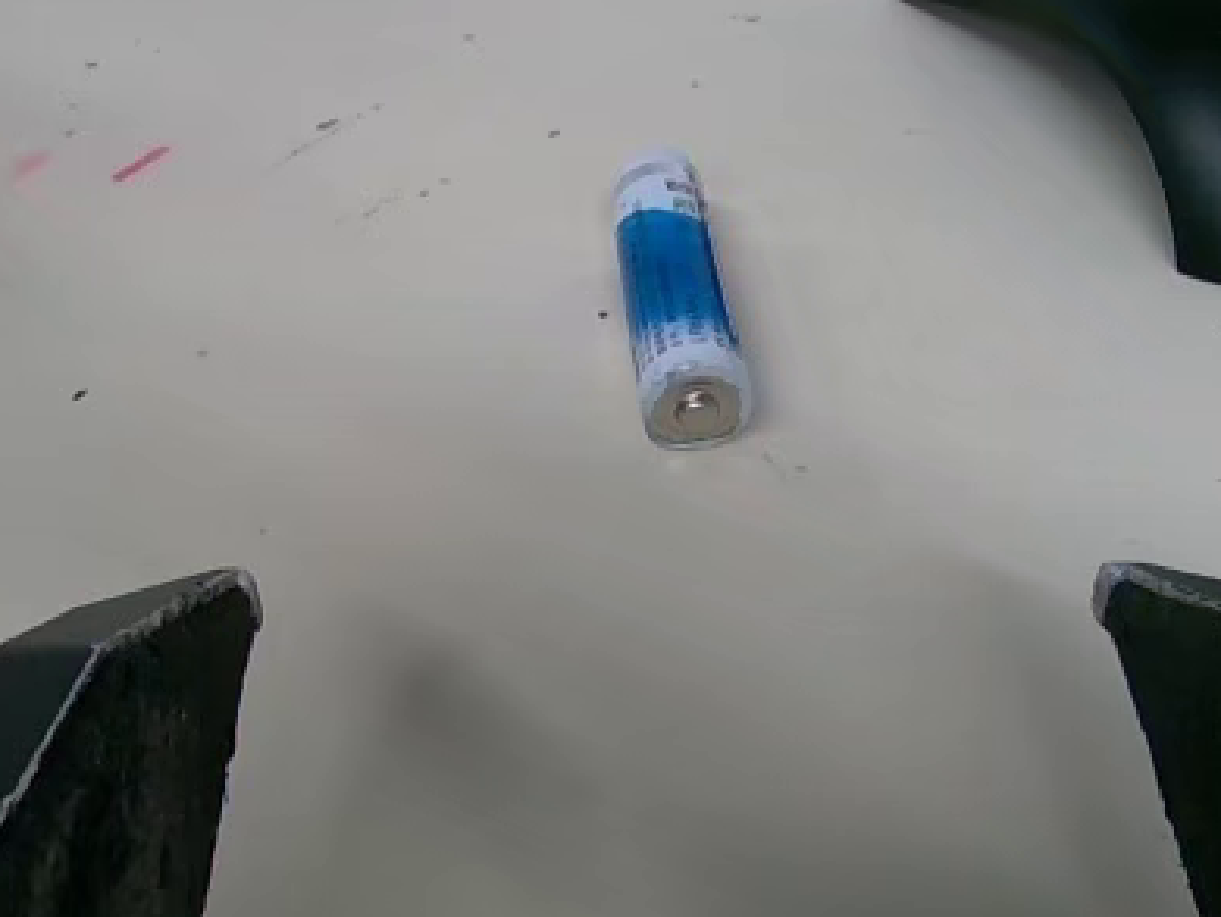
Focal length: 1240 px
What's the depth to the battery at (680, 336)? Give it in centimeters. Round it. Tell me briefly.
Maybe 15 cm.
